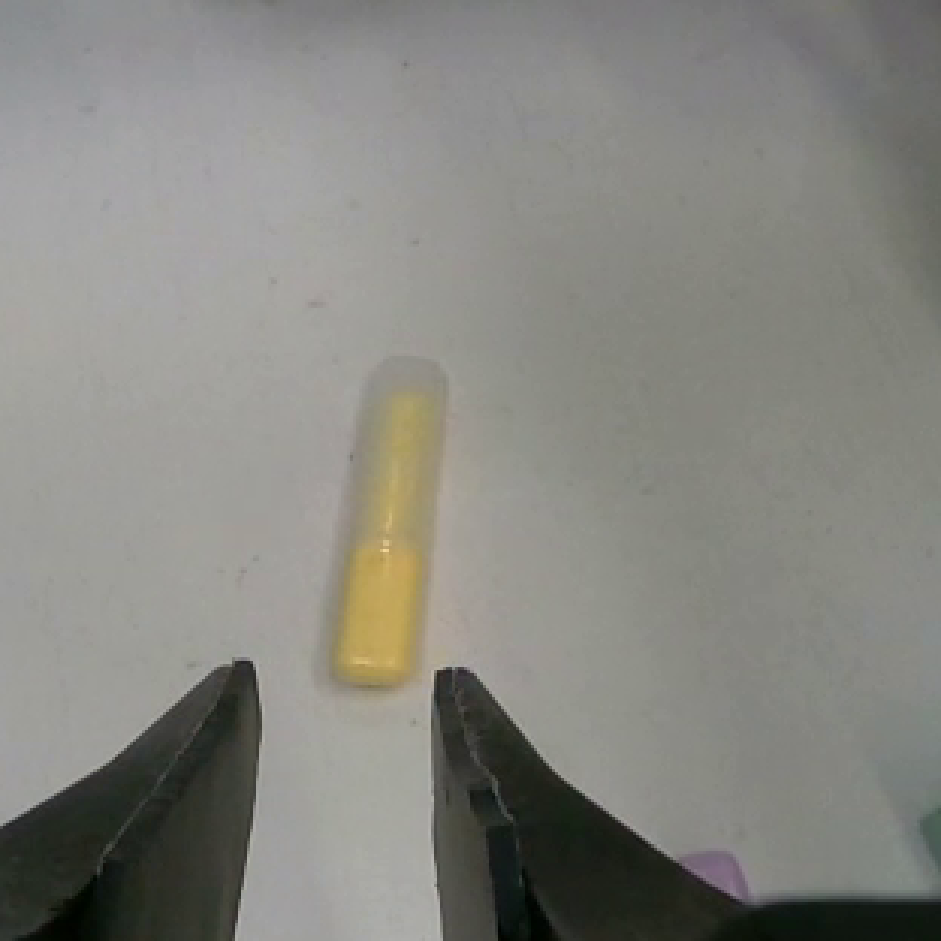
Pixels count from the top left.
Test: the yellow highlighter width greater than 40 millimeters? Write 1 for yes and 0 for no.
0

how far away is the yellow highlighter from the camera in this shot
About 389 millimeters

